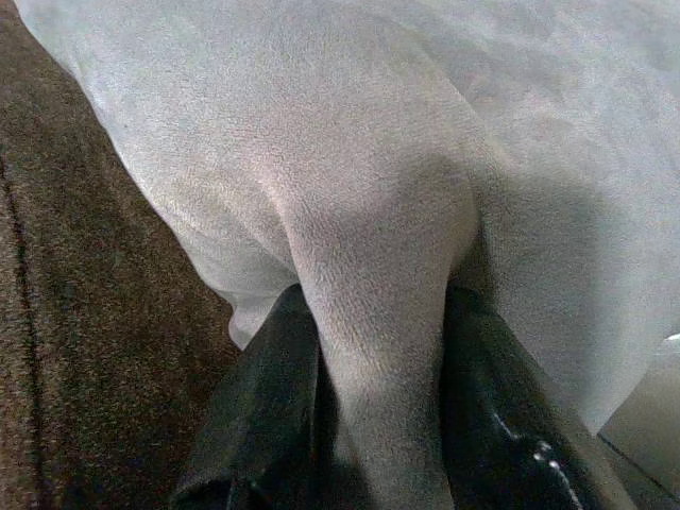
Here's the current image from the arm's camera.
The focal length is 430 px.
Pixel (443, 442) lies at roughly 7 centimetres from the camera.
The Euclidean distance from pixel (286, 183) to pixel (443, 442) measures 5 centimetres.
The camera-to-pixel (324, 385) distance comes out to 7 centimetres.
